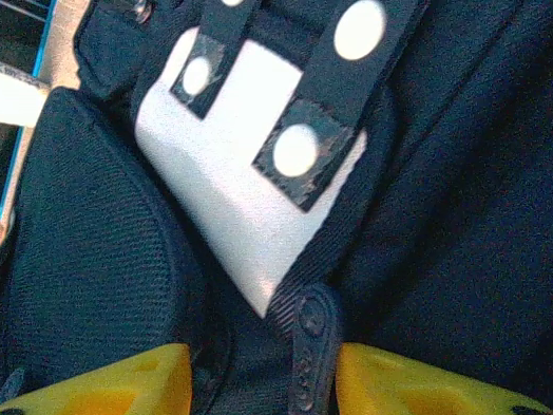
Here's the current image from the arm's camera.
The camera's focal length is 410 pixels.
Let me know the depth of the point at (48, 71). approx. 0.544 metres
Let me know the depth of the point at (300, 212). approx. 0.099 metres
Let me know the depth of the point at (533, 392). approx. 0.074 metres
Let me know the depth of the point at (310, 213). approx. 0.097 metres
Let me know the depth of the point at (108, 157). approx. 0.150 metres
